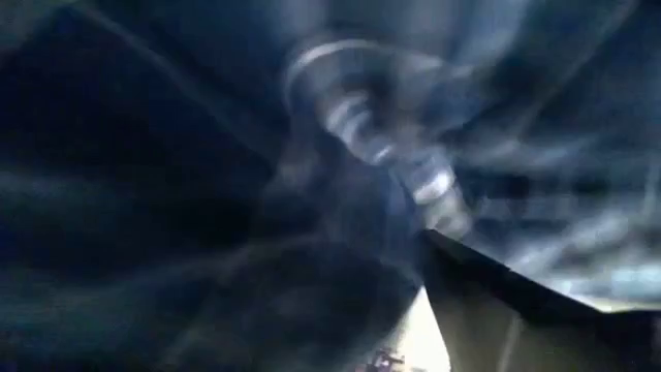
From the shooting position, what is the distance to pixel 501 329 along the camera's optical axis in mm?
63

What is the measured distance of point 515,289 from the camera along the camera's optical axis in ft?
0.22

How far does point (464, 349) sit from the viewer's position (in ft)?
0.25

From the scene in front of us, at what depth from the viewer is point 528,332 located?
56mm

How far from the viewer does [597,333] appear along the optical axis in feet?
0.14

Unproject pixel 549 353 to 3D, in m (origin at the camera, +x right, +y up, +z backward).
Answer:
(0.033, -0.026, -0.051)

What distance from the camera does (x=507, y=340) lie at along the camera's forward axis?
6.1 centimetres

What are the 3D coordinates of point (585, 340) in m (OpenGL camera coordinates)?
(0.034, -0.021, -0.045)

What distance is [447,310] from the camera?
0.09 metres

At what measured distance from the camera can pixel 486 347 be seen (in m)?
0.07

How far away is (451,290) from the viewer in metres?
0.08
